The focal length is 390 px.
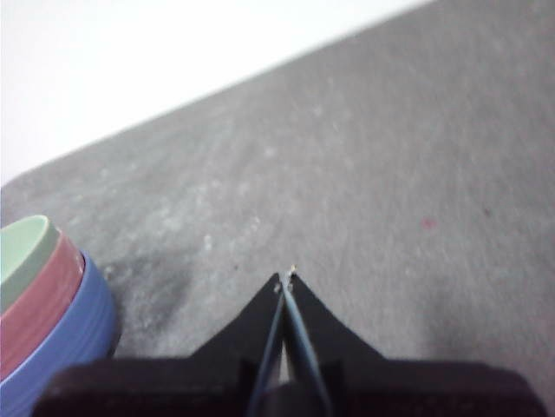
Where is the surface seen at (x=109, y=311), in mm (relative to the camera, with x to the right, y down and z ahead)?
(-136, 81, 305)

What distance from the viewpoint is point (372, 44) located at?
0.597 metres

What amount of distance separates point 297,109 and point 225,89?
0.267 metres

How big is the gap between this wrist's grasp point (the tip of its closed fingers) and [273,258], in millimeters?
190

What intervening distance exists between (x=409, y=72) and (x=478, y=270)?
0.309m

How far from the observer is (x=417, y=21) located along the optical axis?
586mm

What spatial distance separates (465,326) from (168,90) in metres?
0.750

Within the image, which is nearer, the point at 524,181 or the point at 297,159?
the point at 524,181

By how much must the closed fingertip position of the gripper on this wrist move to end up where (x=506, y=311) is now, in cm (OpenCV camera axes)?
(11.9, 3.0, 7.6)

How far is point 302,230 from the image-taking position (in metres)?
0.333

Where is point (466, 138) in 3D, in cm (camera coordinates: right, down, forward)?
(15.4, -5.8, 33.2)

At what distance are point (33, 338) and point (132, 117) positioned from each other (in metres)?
0.696

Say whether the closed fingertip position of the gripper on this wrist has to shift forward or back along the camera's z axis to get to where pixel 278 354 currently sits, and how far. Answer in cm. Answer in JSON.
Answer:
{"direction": "back", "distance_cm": 2.3}

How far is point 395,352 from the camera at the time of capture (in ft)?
0.721

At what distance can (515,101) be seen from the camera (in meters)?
0.341

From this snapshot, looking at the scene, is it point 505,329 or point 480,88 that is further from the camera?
point 480,88

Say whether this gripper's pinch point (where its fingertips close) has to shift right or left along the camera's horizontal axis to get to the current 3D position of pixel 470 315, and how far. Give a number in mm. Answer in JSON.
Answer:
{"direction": "right", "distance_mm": 103}

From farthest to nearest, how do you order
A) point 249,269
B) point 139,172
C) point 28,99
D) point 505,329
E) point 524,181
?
point 28,99 → point 139,172 → point 249,269 → point 524,181 → point 505,329

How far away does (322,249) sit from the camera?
0.306 meters

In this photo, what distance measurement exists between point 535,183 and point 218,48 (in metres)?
0.636

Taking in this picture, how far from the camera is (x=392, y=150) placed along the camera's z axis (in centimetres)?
36.4

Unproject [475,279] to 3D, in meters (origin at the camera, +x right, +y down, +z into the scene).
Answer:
(0.113, 0.043, 0.232)

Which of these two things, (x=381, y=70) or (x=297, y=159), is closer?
(x=297, y=159)

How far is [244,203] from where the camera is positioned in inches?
16.01

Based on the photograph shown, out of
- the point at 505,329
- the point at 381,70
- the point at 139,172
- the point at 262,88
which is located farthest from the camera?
the point at 262,88

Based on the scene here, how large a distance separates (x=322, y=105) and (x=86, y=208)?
0.382m

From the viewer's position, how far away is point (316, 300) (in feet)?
0.356
